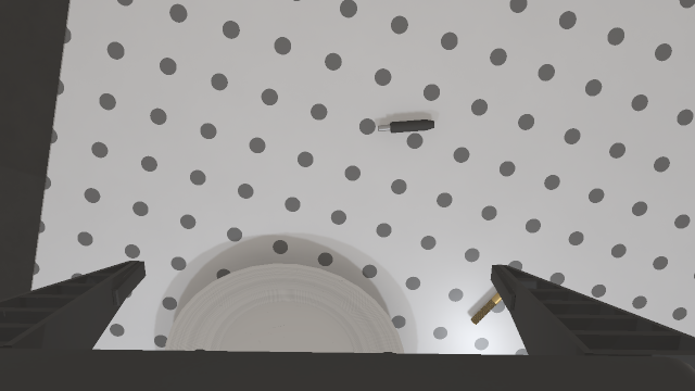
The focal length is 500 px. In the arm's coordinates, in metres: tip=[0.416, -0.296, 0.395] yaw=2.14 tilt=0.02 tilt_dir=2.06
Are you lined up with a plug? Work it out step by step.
Plug: pixel (407, 126)
Going straight down, the gripper lands at: (333, 121)
Gap right in the picture ≈ 0.064 m
Gap up in the picture ≈ -0.003 m
Picture right, in the arm's axes = (cos(yaw), sin(yaw)) = (cos(2.14), sin(2.14)) = (-0.539, 0.842)
Picture up, in the arm's axes = (-sin(yaw), cos(yaw)) = (-0.842, -0.539)
Move = gap right × picture right + gap up × picture up = 0.064 × (-0.539, 0.842) + (-0.003) × (-0.842, -0.539) = (-0.032, 0.056) m
New position = tip + move = (0.416, -0.296) + (-0.032, 0.056) = (0.384, -0.240) m
Distance to move = √((-0.032)² + 0.056²) = 0.064 m
Lined up (within 0.02 m)? 0.064 ≥ 0.02, so no
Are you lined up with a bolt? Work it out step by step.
Bolt: pixel (485, 308)
Going straight down, the gripper lands at: (333, 121)
Gap right in the picture ≈ 0.147 m
Gap up in the picture ≈ -0.179 m
Picture right, in the arm's axes = (cos(yaw), sin(yaw)) = (cos(2.14), sin(2.14)) = (-0.539, 0.842)
Picture up, in the arm's axes = (-sin(yaw), cos(yaw)) = (-0.842, -0.539)
Move = gap right × picture right + gap up × picture up = 0.147 × (-0.539, 0.842) + (-0.179) × (-0.842, -0.539) = (0.071, 0.220) m
New position = tip + move = (0.416, -0.296) + (0.071, 0.220) = (0.487, -0.076) m
Distance to move = √(0.071² + 0.220²) = 0.231 m
Lined up (within 0.02 m)? 0.231 ≥ 0.02, so no
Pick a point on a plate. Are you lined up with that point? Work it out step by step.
Plate: pixel (283, 314)
Going straight down, the gripper lands at: (333, 121)
Gap right in the picture ≈ -0.049 m
Gap up in the picture ≈ -0.188 m
Picture right, in the arm's axes = (cos(yaw), sin(yaw)) = (cos(2.14), sin(2.14)) = (-0.539, 0.842)
Picture up, in the arm's axes = (-sin(yaw), cos(yaw)) = (-0.842, -0.539)
Move = gap right × picture right + gap up × picture up = -0.049 × (-0.539, 0.842) + (-0.188) × (-0.842, -0.539) = (0.185, 0.060) m
New position = tip + move = (0.416, -0.296) + (0.185, 0.060) = (0.601, -0.236) m
Distance to move = √(0.185² + 0.060²) = 0.194 m
Lined up (within 0.02 m)? 0.194 ≥ 0.02, so no
